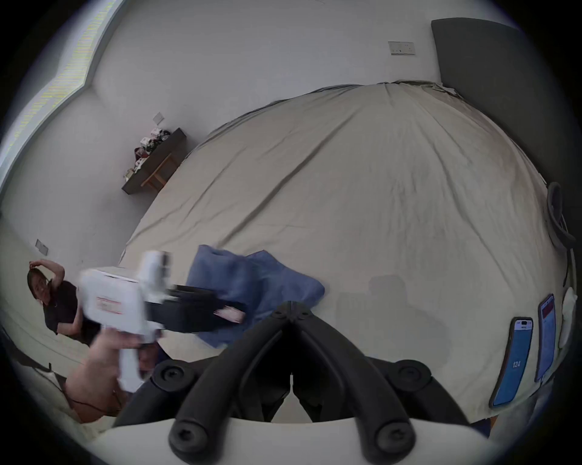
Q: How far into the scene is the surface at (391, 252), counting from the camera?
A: 24.1 centimetres
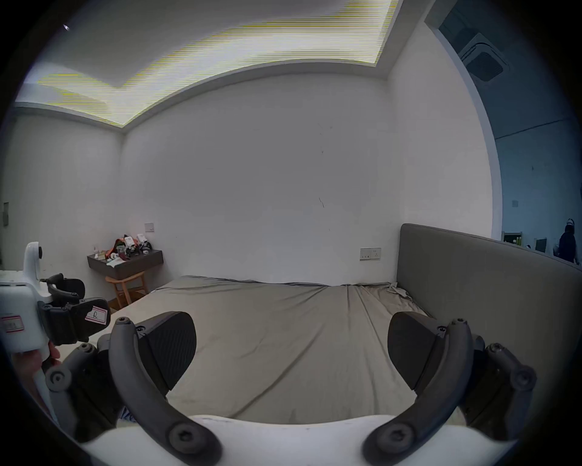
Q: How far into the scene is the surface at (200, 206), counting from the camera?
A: 137.4 centimetres
